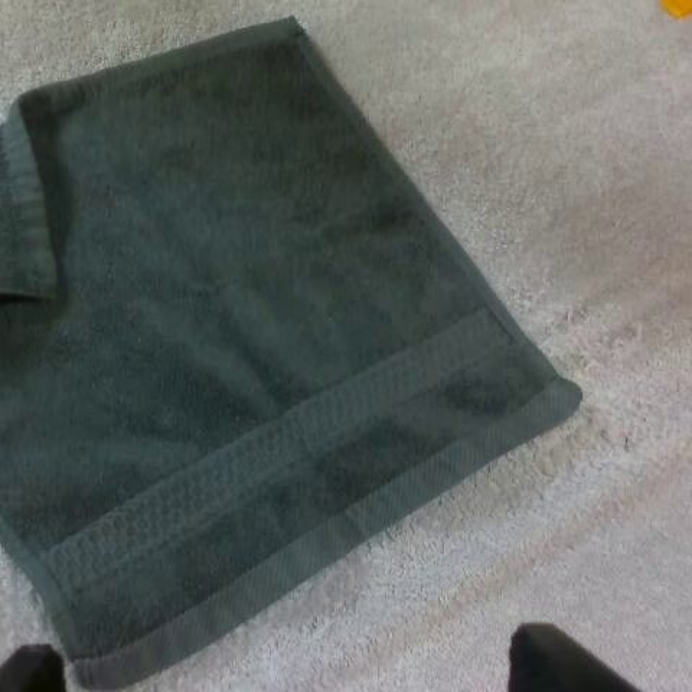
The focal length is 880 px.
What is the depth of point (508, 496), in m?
0.397
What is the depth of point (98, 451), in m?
0.365
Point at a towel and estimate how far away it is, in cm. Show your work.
Location: (215, 362)
Opposite edges: (42, 88), (342, 555)
Size in the image = √((342 − 42)² + (555 − 88)²) = 555 px
True size ≈ 25.6 cm
Distance = focal length × true size ÷ size in the image = 880 × 25.6 ÷ 555 = 40.6 cm
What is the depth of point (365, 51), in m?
0.474
